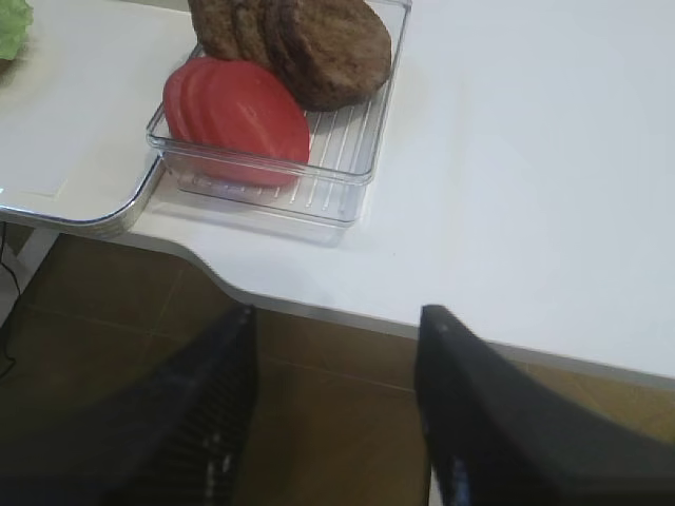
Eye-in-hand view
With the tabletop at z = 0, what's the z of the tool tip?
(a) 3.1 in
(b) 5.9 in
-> (b) 5.9 in
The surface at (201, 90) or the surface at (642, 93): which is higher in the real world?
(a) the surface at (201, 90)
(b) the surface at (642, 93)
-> (a) the surface at (201, 90)
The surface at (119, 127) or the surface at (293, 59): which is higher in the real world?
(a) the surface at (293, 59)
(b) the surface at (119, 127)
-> (a) the surface at (293, 59)
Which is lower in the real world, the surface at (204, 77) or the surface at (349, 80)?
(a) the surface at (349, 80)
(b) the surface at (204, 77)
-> (a) the surface at (349, 80)
